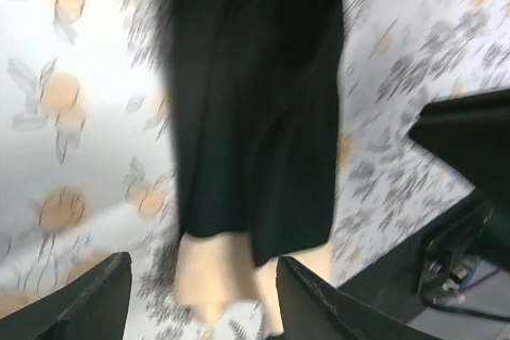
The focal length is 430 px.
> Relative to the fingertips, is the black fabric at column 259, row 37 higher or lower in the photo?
higher
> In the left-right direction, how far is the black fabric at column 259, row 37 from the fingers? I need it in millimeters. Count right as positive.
21
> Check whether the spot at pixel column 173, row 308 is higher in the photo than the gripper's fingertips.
no
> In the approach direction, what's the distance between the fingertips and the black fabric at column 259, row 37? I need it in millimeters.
74
